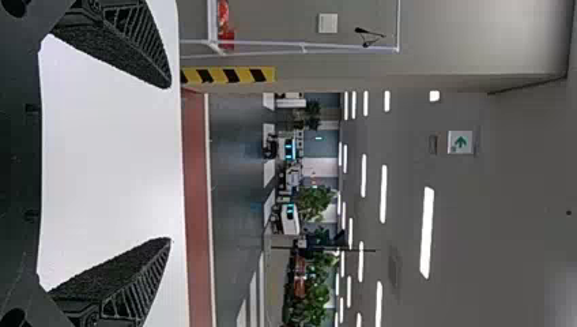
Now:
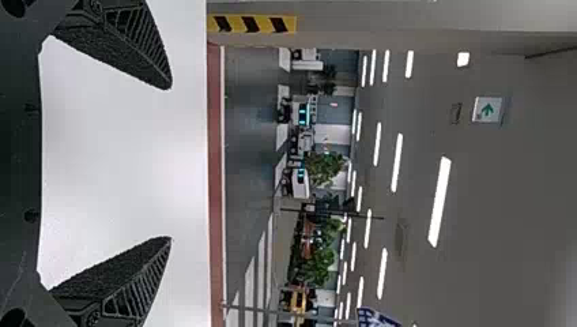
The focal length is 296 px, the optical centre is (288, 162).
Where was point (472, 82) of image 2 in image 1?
[444, 116]
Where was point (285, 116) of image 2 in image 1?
[271, 152]
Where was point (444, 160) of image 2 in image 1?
[427, 190]
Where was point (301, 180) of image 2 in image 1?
[290, 216]
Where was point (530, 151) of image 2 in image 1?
[503, 180]
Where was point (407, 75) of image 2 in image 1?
[386, 109]
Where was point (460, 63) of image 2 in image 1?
[432, 98]
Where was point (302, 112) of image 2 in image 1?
[289, 147]
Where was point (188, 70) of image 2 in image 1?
[165, 151]
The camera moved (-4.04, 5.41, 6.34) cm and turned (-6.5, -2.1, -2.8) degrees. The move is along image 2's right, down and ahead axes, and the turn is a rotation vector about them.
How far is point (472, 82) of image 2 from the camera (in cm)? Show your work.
Match in image 1: (444, 116)
Lens distortion: small
With the camera's turn undone = (444, 116) rotated by (6.5, 2.1, 2.8) degrees = (465, 88)
Parallax in x = 465 - 472 = -7 px, too small to triangulate
Depth by eye ~ 334.4 cm
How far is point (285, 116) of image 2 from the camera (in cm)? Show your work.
Match in image 1: (271, 152)
Lens distortion: small
With the camera's turn undone = (271, 152) rotated by (6.5, 2.1, 2.8) degrees = (283, 118)
Parallax in x = 283 - 285 = -2 px, too small to triangulate
Depth by eye ~ 699.3 cm
